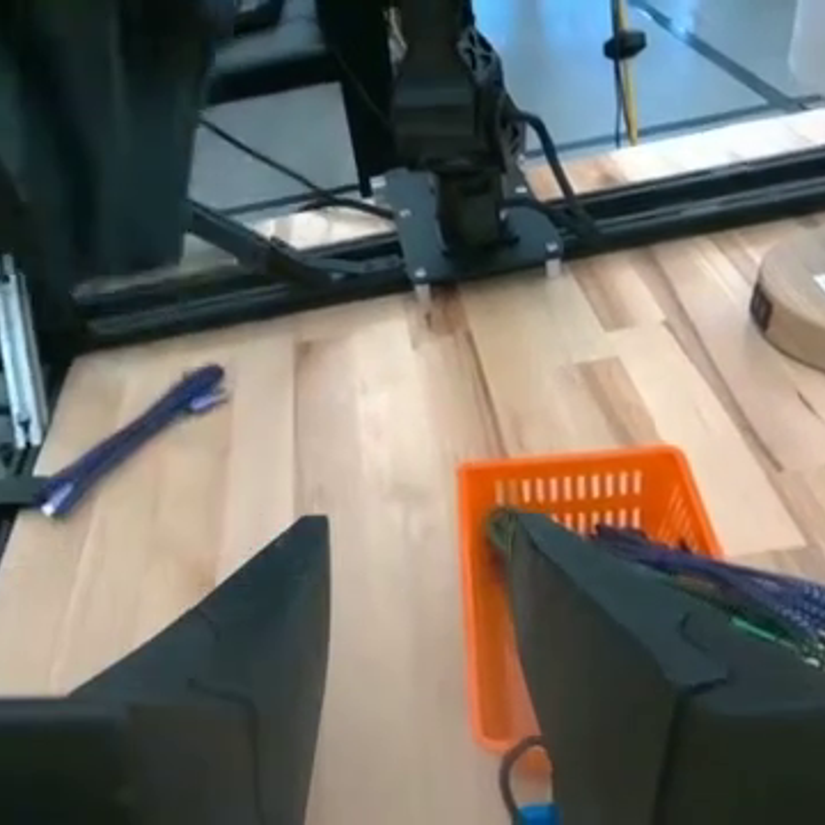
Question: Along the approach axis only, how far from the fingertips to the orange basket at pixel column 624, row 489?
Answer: 9.9 inches.

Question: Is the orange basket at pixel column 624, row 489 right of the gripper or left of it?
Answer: Right.

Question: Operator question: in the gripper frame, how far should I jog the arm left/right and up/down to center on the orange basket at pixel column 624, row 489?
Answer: 5.0 inches to the right / 4.5 inches down.

